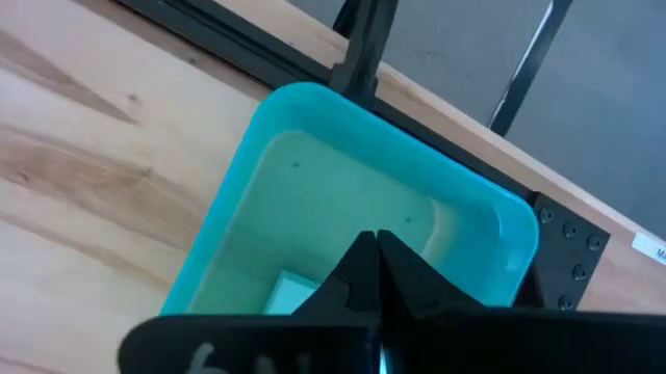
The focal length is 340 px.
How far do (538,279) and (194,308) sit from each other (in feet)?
0.66

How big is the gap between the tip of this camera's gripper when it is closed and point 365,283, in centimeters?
4.0

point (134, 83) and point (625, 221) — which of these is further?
point (625, 221)

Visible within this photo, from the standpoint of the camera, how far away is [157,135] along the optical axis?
173mm

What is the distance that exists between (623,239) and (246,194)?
0.909ft

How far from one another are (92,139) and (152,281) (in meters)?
0.08

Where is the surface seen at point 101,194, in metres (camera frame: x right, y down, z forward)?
(-0.118, 0.003, 0.169)

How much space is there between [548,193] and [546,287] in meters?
0.07

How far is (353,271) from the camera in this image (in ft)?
0.24

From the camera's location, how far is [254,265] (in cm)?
18.8

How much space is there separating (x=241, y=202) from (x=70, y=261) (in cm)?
8.9

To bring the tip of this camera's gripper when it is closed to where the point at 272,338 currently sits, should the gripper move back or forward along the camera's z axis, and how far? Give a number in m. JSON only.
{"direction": "back", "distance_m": 0.075}

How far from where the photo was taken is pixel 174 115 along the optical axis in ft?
0.57

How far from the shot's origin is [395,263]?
80 mm

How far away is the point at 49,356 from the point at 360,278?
0.620 feet

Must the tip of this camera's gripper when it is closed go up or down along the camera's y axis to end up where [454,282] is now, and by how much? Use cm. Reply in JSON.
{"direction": "down", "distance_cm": 3.7}

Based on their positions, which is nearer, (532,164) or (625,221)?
(532,164)

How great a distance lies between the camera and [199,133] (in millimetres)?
178

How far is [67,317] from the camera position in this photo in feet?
0.55

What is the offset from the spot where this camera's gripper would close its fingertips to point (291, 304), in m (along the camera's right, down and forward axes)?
(-0.033, 0.046, 0.076)

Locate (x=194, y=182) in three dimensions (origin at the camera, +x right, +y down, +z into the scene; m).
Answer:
(-0.075, -0.004, 0.179)

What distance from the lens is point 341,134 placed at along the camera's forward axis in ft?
0.59

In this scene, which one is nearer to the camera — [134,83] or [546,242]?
[134,83]

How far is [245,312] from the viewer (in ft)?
0.62

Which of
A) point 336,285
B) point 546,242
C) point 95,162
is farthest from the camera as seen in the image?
point 546,242

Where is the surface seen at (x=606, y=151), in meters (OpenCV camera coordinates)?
(0.720, -0.100, 0.873)

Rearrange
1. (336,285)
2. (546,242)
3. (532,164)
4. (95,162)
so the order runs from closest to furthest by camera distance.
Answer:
(336,285), (95,162), (546,242), (532,164)
